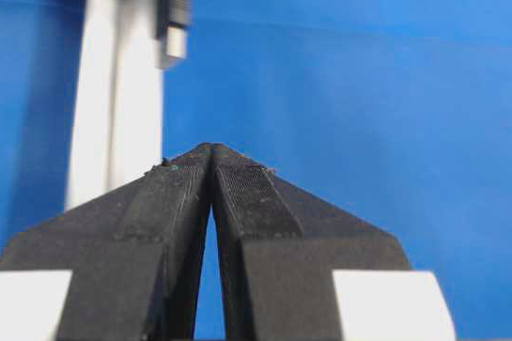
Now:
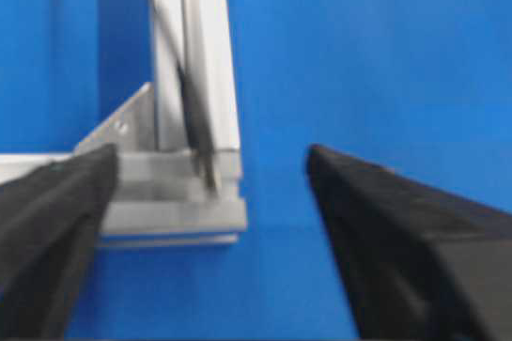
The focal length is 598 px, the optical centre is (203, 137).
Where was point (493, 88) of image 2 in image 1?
out of view
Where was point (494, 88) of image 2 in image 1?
out of view
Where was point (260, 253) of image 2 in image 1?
out of view
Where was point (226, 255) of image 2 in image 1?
out of view
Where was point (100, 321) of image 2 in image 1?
out of view
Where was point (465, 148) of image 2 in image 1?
out of view
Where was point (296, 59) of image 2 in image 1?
out of view
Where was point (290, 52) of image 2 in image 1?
out of view
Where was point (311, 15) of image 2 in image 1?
out of view
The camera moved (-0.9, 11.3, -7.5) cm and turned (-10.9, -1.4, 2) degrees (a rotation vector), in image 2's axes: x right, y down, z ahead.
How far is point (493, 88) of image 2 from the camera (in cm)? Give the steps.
Same point in image 1: out of view, so can't triangulate
Depth by eye ≈ 27.5 cm
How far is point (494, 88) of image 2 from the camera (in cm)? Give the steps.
Same point in image 1: out of view, so can't triangulate
Depth by eye ≈ 27.5 cm
